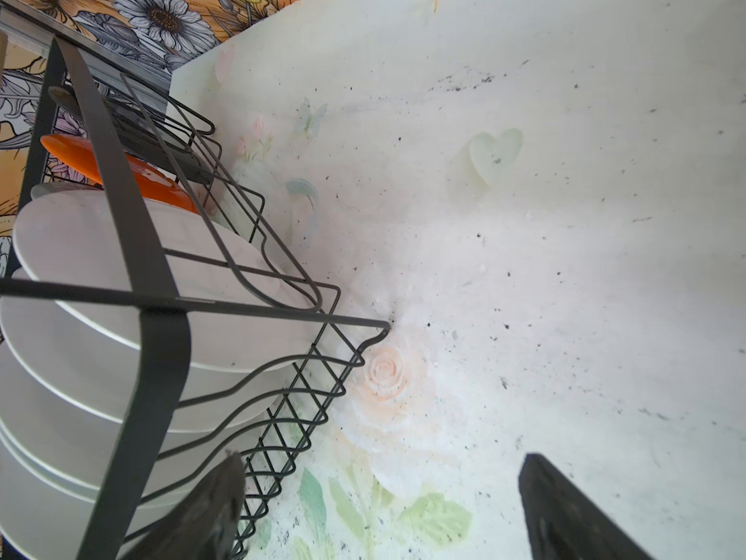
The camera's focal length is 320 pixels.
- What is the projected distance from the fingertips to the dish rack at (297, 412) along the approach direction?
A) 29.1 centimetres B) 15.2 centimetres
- B) 15.2 centimetres
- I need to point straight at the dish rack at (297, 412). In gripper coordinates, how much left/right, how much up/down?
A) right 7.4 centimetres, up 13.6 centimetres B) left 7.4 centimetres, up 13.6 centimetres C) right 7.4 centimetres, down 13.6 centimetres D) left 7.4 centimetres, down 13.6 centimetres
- D) left 7.4 centimetres, down 13.6 centimetres
